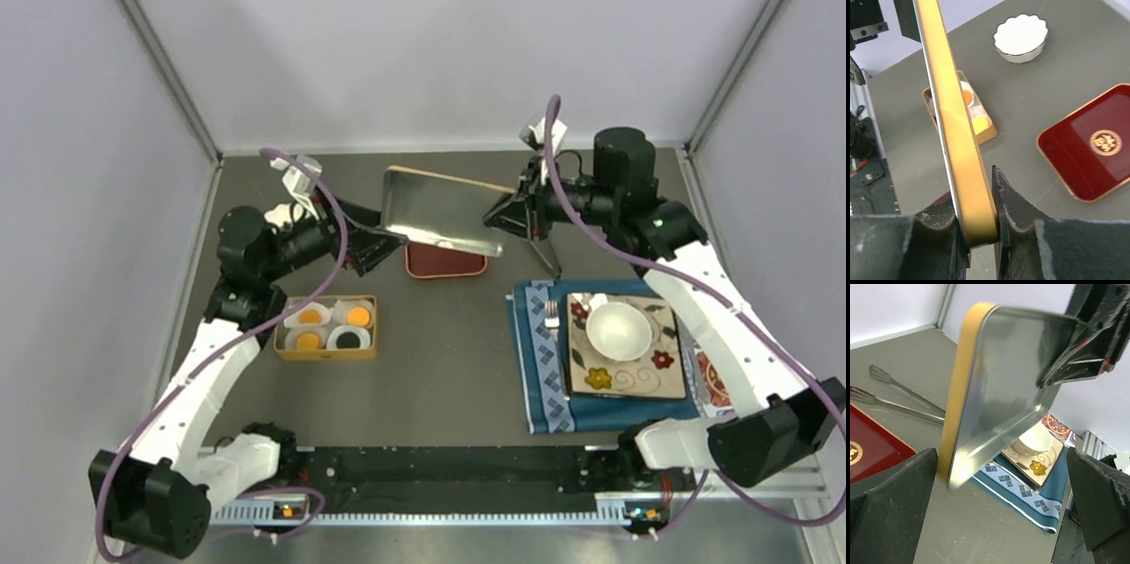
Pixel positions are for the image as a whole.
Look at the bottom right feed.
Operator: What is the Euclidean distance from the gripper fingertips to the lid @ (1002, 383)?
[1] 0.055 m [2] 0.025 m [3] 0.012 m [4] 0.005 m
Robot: [1] 0.055 m
